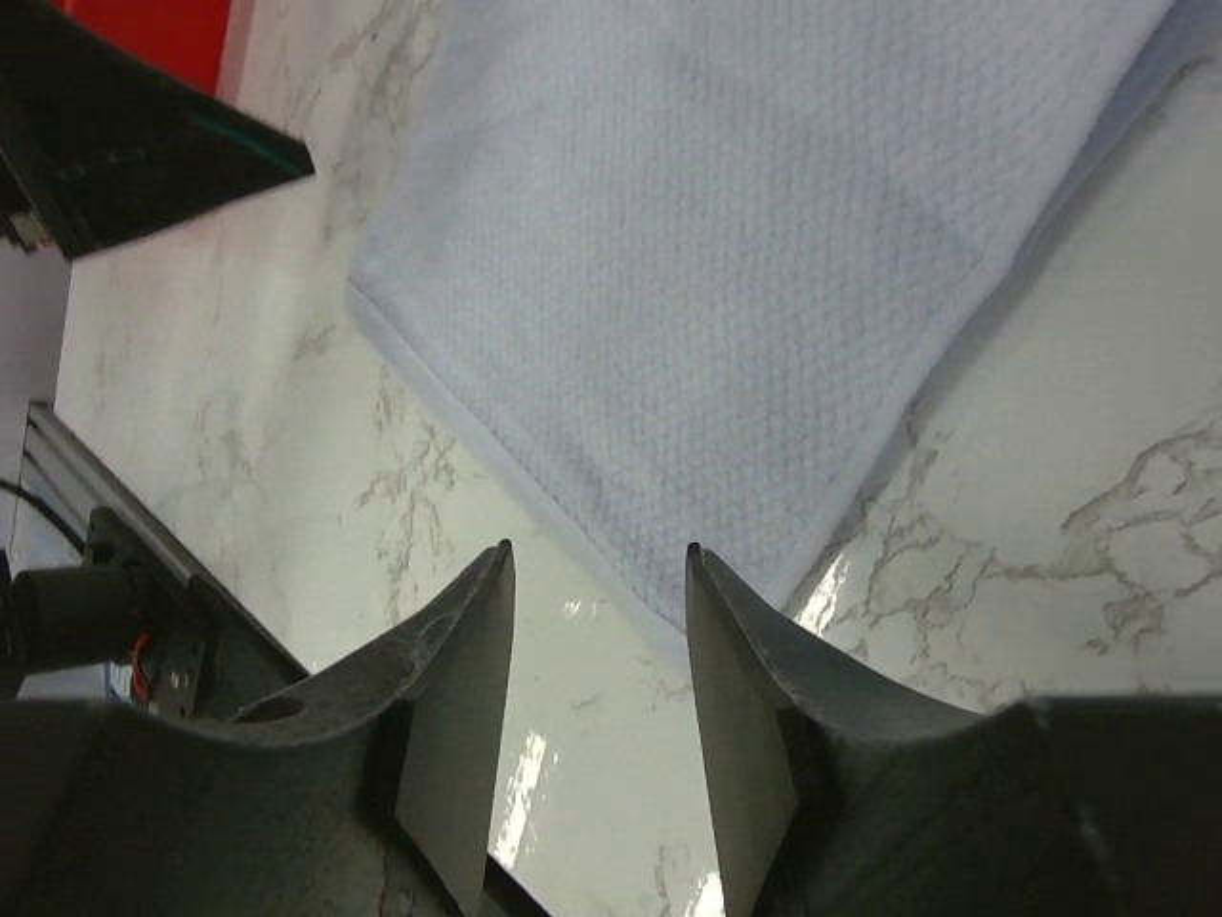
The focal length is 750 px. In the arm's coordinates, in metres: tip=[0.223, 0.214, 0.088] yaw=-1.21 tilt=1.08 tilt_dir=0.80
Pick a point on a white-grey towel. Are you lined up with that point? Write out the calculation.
White-grey towel: at (684, 237)
Where the gripper would land, going straight down: (775, 547)
Error right in the image ~ -0.027 m
Error up in the image ~ 0.096 m
Image right, in the arm's axes = (cos(yaw), sin(yaw)) = (cos(-1.21), sin(-1.21)) = (0.353, -0.936)
Image up, in the arm's axes = (-sin(yaw), cos(yaw)) = (0.936, 0.353)
Move = error right * image right + error up * image up = -0.027 * (0.353, -0.936) + 0.096 * (0.936, 0.353) = (0.080, 0.059) m
Target = tip + move = (0.223, 0.214) + (0.080, 0.059) = (0.303, 0.273) m
Length of the move = sqrt(0.080**2 + 0.059**2) = 0.099 m
Lined up (within 0.02 m)? 0.099 >= 0.02, so no
